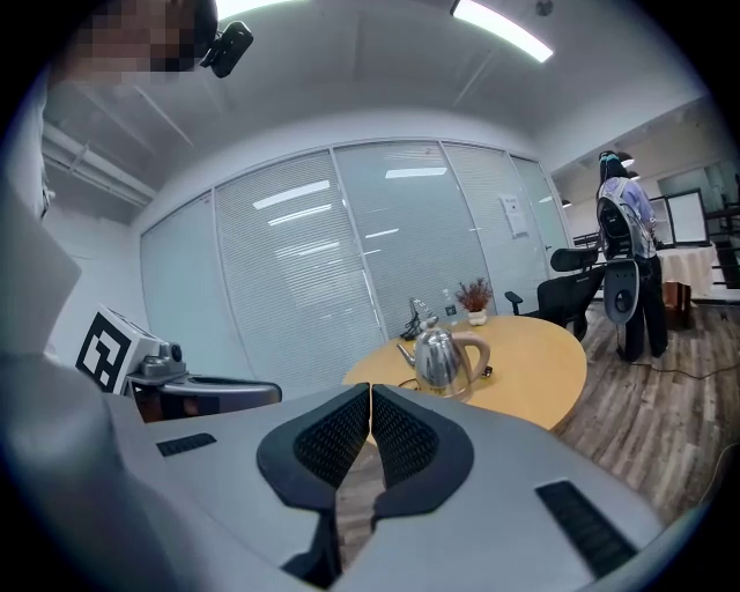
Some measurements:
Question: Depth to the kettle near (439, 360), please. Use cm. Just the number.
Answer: 41

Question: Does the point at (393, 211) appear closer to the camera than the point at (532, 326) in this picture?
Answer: No.

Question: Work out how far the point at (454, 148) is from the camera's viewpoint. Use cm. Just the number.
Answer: 141

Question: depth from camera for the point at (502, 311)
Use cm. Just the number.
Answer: 142

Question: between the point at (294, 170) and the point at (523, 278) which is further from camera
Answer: point at (523, 278)

